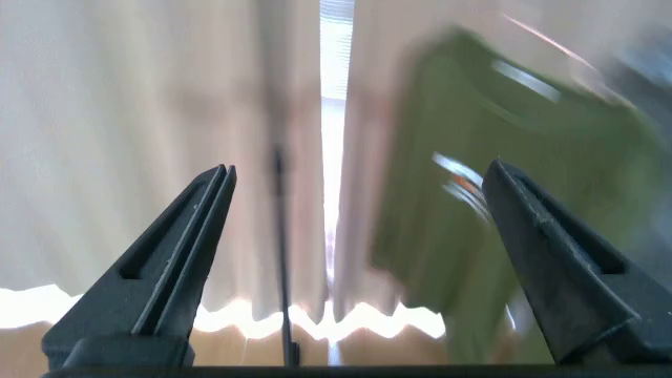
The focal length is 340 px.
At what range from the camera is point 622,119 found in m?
0.352

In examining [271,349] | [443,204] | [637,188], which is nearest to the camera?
[637,188]

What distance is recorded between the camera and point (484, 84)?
43.2 centimetres

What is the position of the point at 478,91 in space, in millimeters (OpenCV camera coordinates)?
(191, -127, 440)

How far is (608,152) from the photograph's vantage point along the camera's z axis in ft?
1.209

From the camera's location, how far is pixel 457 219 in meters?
0.543

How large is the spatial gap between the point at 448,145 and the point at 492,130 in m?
0.070

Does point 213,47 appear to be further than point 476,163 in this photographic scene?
Yes

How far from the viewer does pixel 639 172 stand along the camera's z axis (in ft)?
1.187

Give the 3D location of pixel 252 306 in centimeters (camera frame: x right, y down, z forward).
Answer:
(-25.6, 38.2, 111.5)

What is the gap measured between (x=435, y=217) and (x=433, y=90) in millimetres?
212

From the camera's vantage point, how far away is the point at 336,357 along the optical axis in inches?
41.27

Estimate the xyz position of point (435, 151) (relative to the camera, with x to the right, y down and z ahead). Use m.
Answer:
(0.159, -0.058, 0.522)

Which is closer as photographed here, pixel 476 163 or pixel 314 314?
pixel 476 163

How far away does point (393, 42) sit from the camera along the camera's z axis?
0.683 m

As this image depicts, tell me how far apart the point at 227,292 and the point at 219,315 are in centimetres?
9.1

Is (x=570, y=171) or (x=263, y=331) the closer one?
(x=570, y=171)

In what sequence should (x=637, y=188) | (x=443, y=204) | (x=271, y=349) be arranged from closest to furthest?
(x=637, y=188)
(x=443, y=204)
(x=271, y=349)

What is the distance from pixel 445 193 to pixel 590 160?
0.198 m

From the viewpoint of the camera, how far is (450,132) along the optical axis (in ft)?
1.608

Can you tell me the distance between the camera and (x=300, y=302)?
1.128 m

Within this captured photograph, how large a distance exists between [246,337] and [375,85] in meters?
0.872
